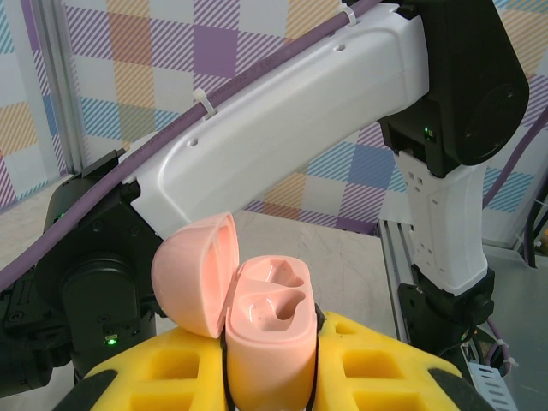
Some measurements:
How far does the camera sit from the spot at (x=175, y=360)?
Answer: 6.9 centimeters
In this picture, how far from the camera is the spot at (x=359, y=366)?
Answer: 6.8 centimeters
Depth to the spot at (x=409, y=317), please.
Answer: 50.4 centimeters
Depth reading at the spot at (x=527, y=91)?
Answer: 20.9 centimeters
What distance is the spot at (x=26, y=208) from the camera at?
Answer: 63.8 centimeters
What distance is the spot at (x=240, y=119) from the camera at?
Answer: 17.1 centimeters
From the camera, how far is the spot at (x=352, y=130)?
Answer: 19.8 centimeters
